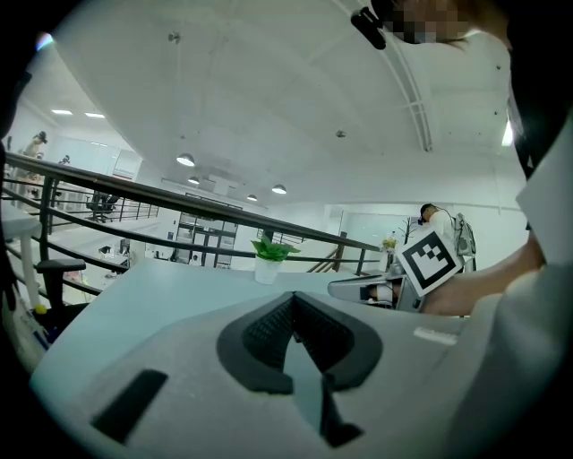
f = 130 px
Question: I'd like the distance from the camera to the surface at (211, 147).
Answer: 154.7 in.

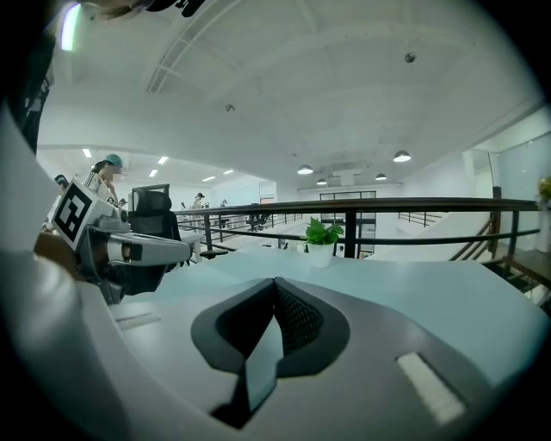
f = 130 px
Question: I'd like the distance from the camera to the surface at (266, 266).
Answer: 20.2 in.

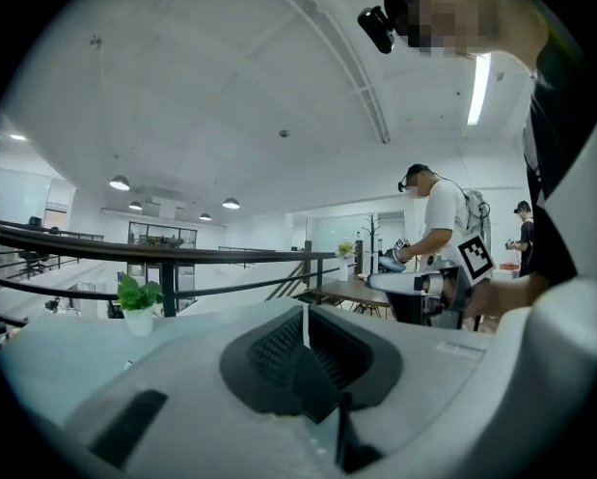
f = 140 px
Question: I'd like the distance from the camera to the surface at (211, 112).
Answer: 80.6 in.

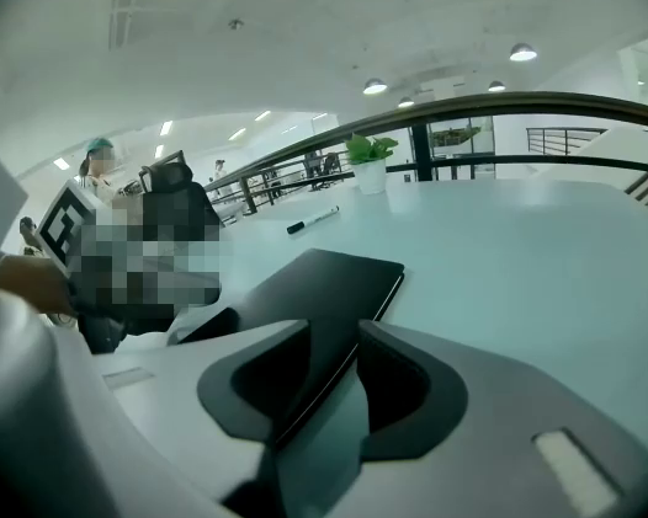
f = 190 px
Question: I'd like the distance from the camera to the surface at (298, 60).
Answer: 96.6 in.

